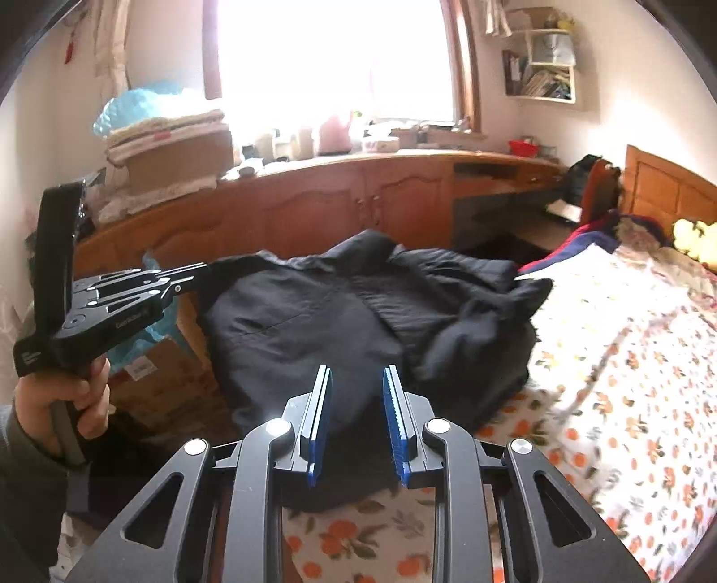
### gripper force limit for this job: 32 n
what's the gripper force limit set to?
the gripper force limit is set to 32 n.

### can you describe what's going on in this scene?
a dark piece of clothing is being held up by a black gripper on the left, with another gripper's open jaws in front of it. it's in a bedroom with a floral-patterned bed on the right. behind it there's a long wooden cabinet cluttered with stuff under a bright window.

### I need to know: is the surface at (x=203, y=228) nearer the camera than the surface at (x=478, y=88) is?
yes

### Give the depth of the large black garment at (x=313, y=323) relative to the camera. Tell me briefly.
It's about 0.230 m away.

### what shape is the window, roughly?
roughly rectangular

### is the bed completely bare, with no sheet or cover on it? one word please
no

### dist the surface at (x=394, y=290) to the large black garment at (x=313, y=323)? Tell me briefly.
It comes to 0.099 m.

